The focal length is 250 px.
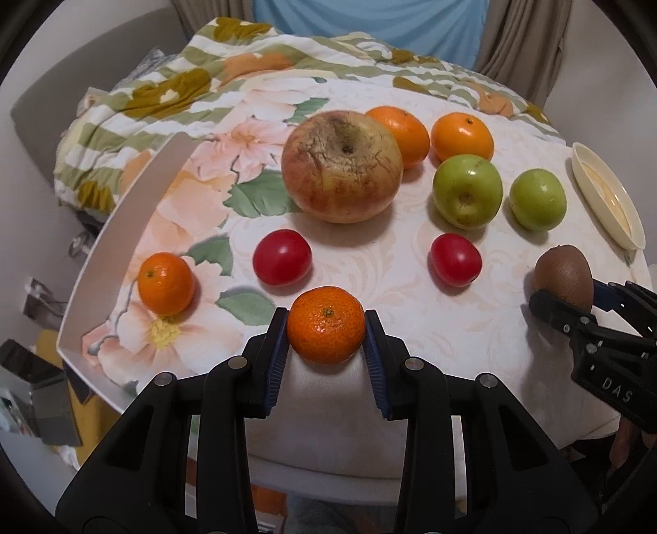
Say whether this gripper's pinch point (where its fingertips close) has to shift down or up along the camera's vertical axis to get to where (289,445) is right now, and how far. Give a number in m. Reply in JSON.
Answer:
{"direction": "down", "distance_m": 0.060}

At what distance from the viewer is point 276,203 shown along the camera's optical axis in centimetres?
17.6

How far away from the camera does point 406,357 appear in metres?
0.08

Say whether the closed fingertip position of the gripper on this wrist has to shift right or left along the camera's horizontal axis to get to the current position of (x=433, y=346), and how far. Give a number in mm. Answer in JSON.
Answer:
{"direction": "right", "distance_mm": 60}

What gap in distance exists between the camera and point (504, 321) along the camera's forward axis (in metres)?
0.13

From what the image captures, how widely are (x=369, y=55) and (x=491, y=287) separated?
1.04m

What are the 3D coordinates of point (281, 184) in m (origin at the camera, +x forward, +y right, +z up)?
(0.185, -0.034, 0.051)

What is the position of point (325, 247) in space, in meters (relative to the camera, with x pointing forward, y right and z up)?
(0.159, -0.001, 0.002)

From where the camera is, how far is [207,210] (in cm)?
17.3

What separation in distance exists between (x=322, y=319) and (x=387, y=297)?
58 millimetres

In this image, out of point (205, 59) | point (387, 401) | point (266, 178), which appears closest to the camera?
point (387, 401)

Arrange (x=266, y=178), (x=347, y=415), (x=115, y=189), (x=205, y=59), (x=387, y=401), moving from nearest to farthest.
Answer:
(x=387, y=401) → (x=347, y=415) → (x=266, y=178) → (x=115, y=189) → (x=205, y=59)

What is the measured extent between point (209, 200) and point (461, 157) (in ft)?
0.60

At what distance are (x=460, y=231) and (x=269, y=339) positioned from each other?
150mm

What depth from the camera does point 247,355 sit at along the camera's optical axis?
0.08 m

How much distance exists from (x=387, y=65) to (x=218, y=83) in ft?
2.15

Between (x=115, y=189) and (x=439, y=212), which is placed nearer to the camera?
(x=439, y=212)

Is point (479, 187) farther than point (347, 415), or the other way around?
point (479, 187)

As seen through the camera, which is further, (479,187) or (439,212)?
(439,212)

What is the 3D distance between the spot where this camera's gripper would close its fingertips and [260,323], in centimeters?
3.7

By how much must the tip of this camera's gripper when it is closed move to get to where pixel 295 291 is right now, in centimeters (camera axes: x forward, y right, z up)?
(1.3, -1.8, 1.2)

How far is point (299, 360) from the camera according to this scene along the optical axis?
0.409 feet

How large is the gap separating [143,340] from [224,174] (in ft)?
0.47

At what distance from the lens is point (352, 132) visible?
12.9 cm

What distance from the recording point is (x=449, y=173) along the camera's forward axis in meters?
0.14

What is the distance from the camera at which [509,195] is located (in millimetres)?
168

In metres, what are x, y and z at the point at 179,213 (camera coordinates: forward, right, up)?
(0.170, -0.114, 0.029)
